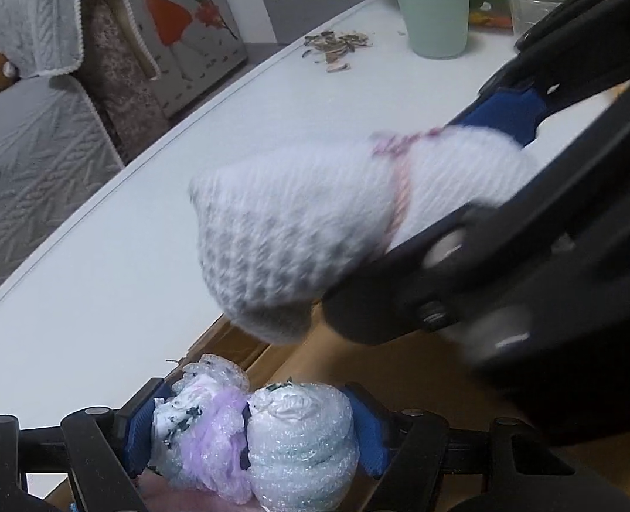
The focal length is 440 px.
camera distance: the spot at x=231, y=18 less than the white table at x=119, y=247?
no

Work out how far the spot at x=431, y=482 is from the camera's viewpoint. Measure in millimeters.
The camera is 73 millimeters from the spot at x=431, y=482.

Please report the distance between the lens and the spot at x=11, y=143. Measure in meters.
0.778 meters, roughly.

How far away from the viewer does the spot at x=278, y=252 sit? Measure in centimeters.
I'd say 9.0 centimeters.

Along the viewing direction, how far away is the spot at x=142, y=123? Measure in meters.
Roughly 1.087 meters.

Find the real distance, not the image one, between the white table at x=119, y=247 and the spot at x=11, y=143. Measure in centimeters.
Looks like 76.4 centimeters.

